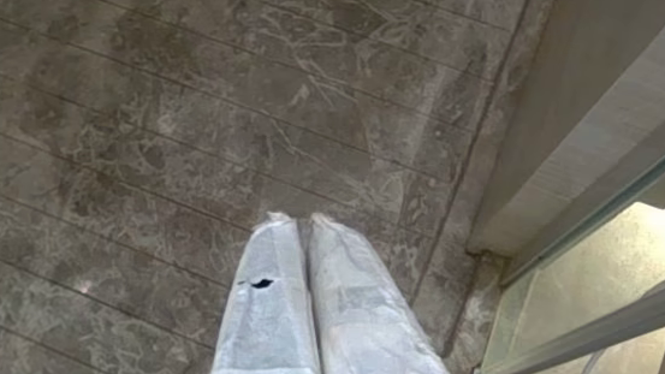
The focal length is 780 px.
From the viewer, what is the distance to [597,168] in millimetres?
729

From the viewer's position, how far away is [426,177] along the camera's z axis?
106.6 centimetres

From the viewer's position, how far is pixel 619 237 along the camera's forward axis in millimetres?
1059

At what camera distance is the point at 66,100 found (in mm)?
1069

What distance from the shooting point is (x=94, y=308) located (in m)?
0.962

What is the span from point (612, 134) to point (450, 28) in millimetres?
515

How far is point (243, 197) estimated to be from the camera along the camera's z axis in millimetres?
1033

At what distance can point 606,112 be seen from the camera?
64.9cm

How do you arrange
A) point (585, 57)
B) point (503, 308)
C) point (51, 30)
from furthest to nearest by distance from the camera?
point (51, 30) > point (503, 308) > point (585, 57)

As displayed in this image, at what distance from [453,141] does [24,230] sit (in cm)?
58.3

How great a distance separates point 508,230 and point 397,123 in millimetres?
233

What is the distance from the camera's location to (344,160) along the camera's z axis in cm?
106.4

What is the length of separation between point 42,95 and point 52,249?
22.7 centimetres

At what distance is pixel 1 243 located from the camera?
0.984m

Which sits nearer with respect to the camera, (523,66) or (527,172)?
(527,172)

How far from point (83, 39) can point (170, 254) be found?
0.347 m

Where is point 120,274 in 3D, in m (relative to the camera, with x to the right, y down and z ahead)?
(-0.275, 0.114, 0.981)

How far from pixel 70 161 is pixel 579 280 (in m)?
0.687

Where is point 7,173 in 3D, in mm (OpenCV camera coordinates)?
(-440, -18, 1022)

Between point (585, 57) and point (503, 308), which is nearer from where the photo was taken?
point (585, 57)

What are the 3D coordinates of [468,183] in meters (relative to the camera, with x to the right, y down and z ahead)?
(0.173, 0.000, 1.069)

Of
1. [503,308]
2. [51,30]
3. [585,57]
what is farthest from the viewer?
[51,30]

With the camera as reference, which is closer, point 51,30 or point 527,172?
point 527,172
